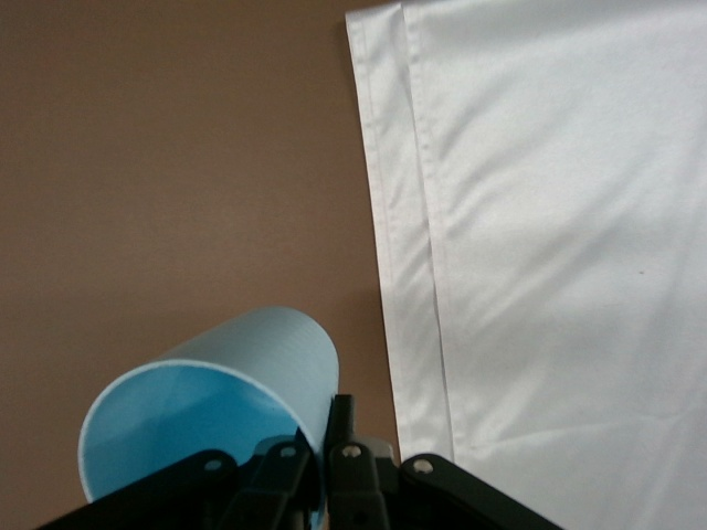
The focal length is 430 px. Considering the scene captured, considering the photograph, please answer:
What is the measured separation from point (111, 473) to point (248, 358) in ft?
0.198

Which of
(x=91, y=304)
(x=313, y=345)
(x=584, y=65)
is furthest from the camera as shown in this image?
(x=91, y=304)

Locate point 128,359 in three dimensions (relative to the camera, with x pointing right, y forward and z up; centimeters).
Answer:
(-19.2, 35.7, -7.5)

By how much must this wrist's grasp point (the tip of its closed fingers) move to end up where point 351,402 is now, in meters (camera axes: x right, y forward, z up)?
(0.008, -0.009, 0.014)

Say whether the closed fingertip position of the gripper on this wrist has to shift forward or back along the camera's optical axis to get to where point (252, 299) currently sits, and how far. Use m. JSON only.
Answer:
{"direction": "forward", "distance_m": 0.184}

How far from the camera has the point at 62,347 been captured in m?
0.359

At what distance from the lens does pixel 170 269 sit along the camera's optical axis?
350 millimetres

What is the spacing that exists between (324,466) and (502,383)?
0.252 m

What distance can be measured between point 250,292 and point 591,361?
27.8cm

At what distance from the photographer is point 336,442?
0.127 metres

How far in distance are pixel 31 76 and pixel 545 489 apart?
53.4 centimetres

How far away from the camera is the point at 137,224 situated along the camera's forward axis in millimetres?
348

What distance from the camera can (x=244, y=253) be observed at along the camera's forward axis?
0.346 meters

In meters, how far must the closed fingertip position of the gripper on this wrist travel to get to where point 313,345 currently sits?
0.034

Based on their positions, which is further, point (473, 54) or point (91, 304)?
point (91, 304)

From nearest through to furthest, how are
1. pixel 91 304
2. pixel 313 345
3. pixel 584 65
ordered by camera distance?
1. pixel 313 345
2. pixel 584 65
3. pixel 91 304

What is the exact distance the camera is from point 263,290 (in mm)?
347

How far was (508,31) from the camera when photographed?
0.321 meters

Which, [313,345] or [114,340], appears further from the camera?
[114,340]

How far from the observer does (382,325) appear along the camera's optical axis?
34.4 cm

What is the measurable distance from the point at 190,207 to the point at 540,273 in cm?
28.3

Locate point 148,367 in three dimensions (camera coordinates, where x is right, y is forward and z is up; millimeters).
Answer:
(-60, 123, -28)

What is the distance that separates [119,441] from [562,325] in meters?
0.310

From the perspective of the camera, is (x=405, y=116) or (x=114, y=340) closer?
(x=405, y=116)

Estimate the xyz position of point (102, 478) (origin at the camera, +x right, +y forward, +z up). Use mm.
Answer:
(-79, 131, -64)

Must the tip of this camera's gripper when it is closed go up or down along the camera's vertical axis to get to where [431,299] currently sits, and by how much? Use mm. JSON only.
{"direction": "up", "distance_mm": 38}

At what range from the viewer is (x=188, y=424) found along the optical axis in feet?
0.565
